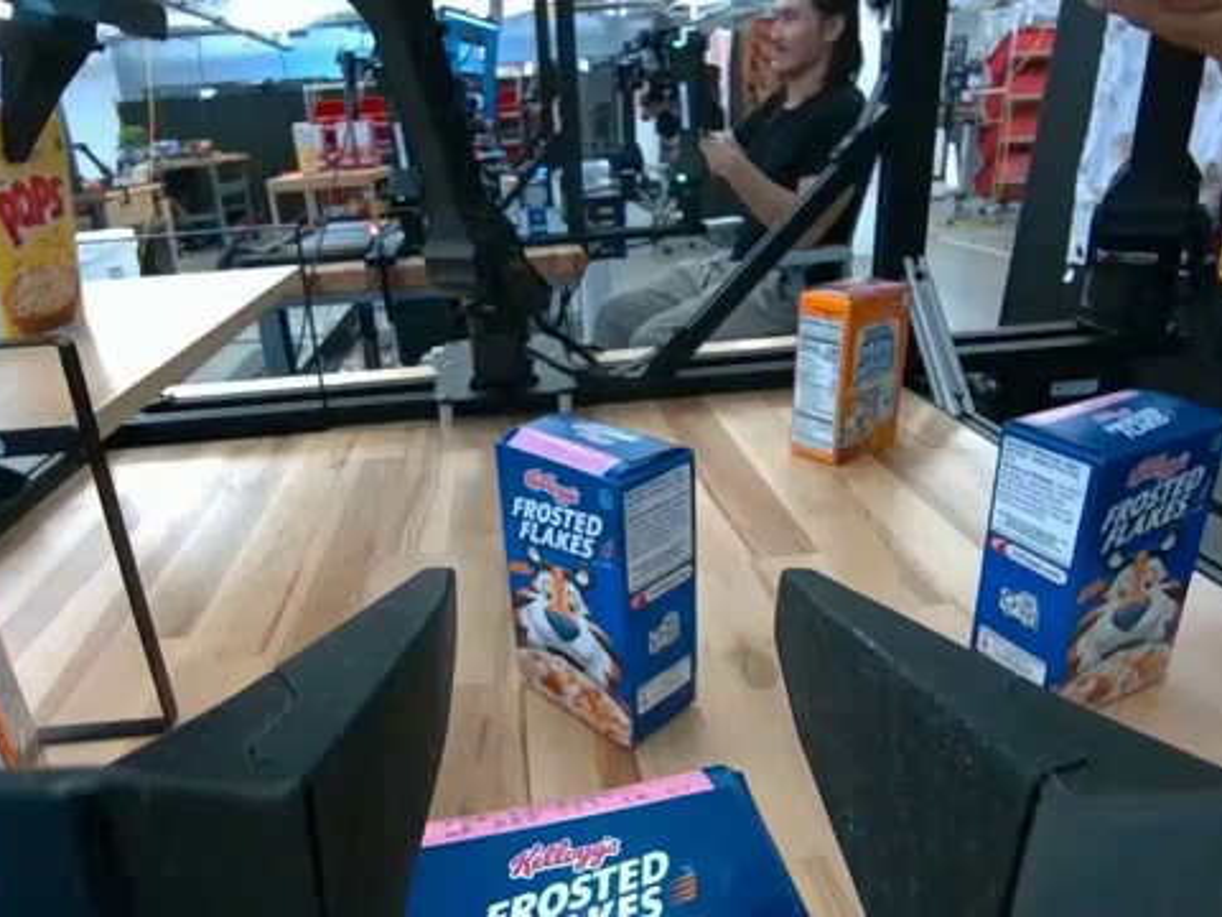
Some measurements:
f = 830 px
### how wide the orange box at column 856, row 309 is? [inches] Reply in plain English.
Edge to edge, the orange box at column 856, row 309 spans 3.1 in.

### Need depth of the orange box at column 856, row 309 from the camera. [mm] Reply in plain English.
The orange box at column 856, row 309 sits 553 mm from the camera.

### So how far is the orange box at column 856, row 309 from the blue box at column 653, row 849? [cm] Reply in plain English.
Measured in 3D, the distance from the orange box at column 856, row 309 to the blue box at column 653, row 849 is 48.7 cm.

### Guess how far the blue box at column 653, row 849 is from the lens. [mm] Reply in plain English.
In this image, the depth of the blue box at column 653, row 849 is roughly 137 mm.

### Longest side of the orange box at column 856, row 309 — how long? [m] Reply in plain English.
Tip to tip, the orange box at column 856, row 309 measures about 0.130 m.

